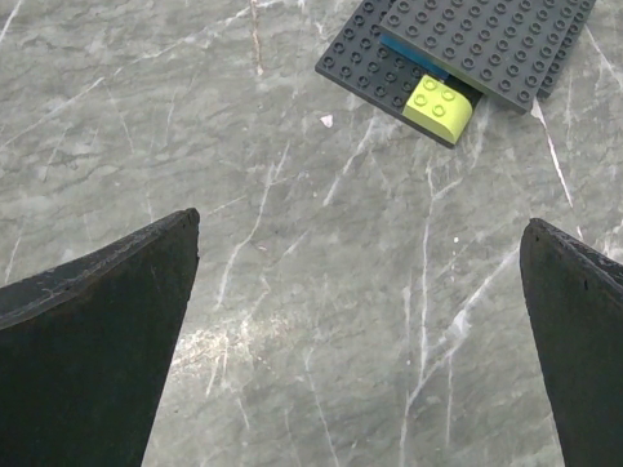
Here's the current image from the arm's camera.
A gripper closing on the yellow-green brick seen at (436, 106) needs an opening of about 5 cm.
